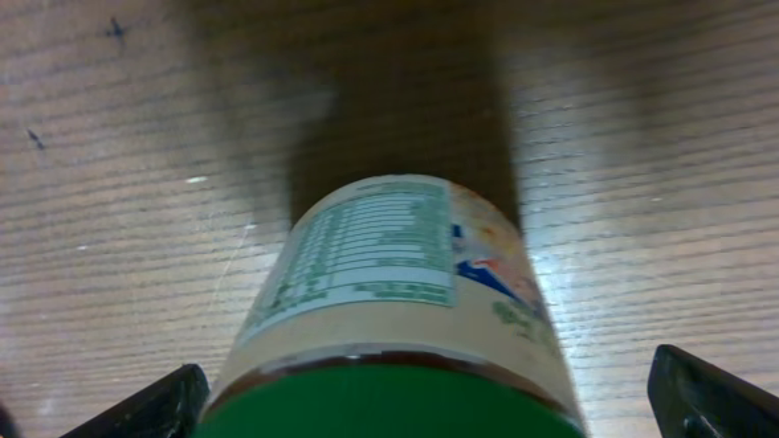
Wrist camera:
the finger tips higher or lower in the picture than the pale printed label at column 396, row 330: Lower.
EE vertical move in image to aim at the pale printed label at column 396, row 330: Up.
